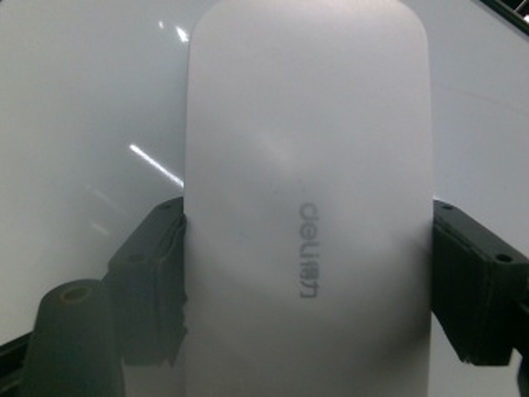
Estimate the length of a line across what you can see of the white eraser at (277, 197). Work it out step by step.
Actual span ≈ 5.9 cm
Edge pixels: (185, 197), (430, 199)
Span in pixels = √((430 - 185)² + (199 - 197)²) = 245 px
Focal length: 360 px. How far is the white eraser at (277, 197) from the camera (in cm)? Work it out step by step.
Distance from the camera = focal length · actual span / span in pixels = 360 · 5.9 / 245 = 8.7 cm
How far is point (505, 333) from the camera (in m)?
0.07
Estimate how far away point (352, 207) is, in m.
0.09
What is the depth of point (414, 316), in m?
0.09
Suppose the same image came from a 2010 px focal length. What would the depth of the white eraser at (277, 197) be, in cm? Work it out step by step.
Distance from the camera = focal length · actual span / span in pixels = 2010 · 5.9 / 245 = 48.4 cm
